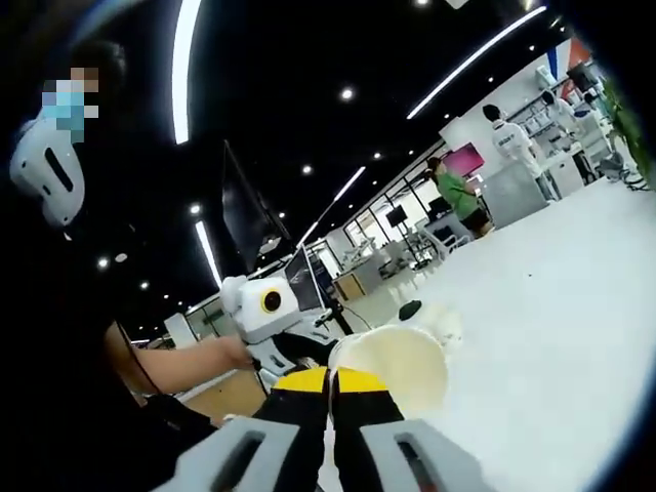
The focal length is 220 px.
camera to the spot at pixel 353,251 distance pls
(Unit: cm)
554.7 centimetres
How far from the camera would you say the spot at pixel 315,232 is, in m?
6.121 metres
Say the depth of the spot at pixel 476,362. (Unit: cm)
28.8 centimetres
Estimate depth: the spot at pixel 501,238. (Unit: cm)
73.2 centimetres
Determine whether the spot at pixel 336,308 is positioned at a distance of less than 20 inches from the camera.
no
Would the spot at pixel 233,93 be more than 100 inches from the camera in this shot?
no
